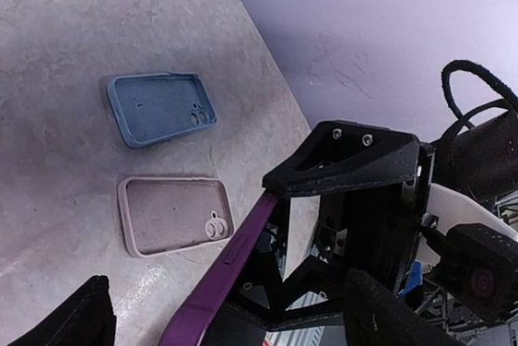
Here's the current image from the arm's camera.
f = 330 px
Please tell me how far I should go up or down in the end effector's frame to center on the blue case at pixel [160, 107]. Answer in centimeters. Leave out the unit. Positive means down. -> 5
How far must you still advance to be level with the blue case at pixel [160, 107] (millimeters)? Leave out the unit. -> 277
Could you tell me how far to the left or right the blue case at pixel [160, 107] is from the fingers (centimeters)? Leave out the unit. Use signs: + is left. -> 7
